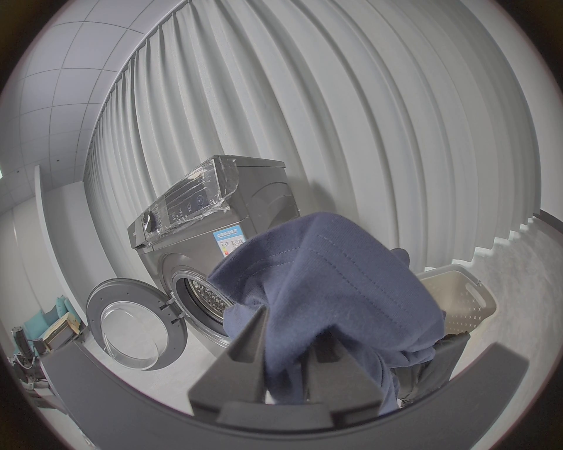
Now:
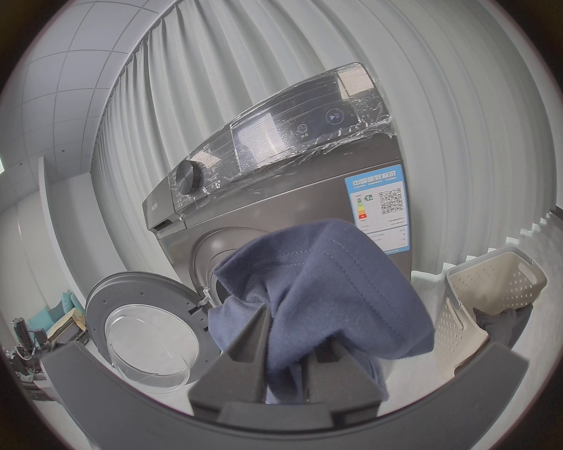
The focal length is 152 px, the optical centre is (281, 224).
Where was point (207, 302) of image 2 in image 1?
[173, 302]
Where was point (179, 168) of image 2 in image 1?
[145, 214]
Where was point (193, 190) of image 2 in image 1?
[152, 230]
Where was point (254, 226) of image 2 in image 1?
[184, 254]
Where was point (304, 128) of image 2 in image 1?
[190, 206]
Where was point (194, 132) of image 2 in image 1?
[172, 157]
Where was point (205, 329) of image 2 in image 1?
[172, 322]
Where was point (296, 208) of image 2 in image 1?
[198, 246]
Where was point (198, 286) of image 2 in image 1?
[167, 290]
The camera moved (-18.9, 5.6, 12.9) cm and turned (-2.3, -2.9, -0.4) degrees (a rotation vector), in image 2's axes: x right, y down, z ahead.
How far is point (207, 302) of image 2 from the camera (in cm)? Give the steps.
In image 1: (173, 302)
Lens distortion: too large to triangulate
Estimated depth ≈ 39.3 cm
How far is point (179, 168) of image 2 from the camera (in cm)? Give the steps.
In image 1: (145, 214)
Lens distortion: too large to triangulate
Estimated depth ≈ 22.7 cm
